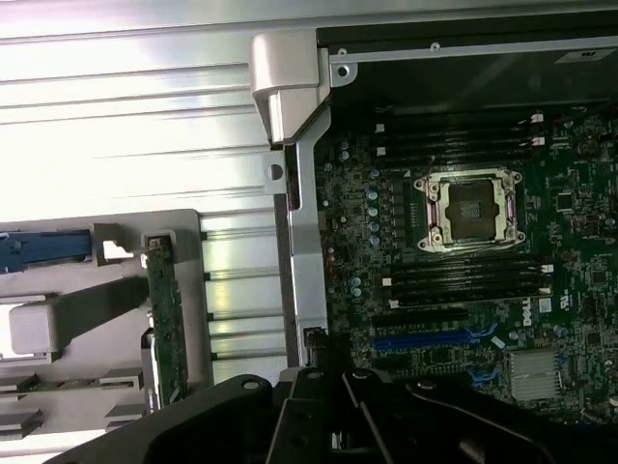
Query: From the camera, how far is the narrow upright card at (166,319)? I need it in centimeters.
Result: 30.9 centimeters.
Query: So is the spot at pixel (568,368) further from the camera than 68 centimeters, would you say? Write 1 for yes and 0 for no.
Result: 0
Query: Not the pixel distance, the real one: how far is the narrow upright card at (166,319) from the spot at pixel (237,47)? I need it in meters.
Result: 0.257 meters.
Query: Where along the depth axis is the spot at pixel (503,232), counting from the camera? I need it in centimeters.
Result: 35.0 centimeters.
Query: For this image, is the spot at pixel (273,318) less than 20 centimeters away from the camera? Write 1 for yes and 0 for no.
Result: 0
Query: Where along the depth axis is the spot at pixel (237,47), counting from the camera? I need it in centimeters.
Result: 35.9 centimeters.
